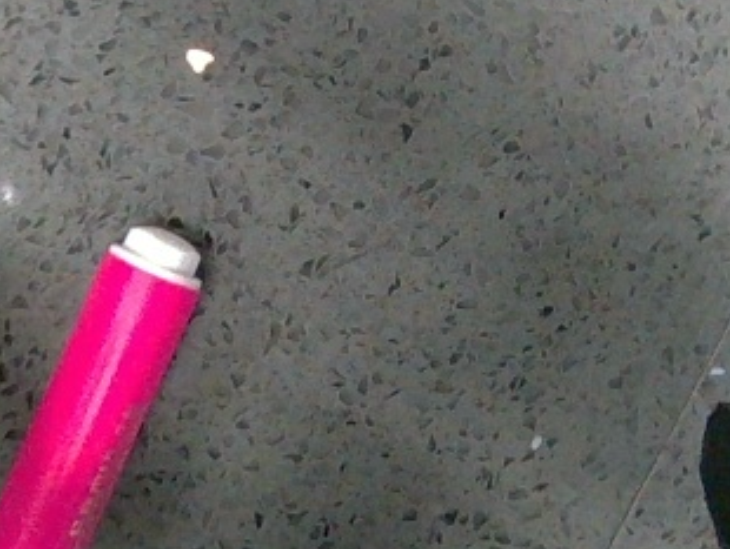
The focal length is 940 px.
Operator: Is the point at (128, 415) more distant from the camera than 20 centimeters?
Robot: no
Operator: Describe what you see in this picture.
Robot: A bright pink cylindrical object with a white end, possibly a marker, lies on a grey speckled surface, with a black shape at the right edge.
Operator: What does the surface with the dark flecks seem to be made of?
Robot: Speckled stone or terrazzo
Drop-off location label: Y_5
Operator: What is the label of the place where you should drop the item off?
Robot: The drop-off location label is Y_5.
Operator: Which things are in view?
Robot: Pink marker-like cylinder, grey speckled surface, black object at the edge
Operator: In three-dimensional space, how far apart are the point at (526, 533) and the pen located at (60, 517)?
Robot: roughly 7.9 centimeters
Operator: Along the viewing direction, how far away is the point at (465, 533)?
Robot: Depth: 16.2 centimeters.
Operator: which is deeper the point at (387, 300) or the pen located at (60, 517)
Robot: I think the point at (387, 300).
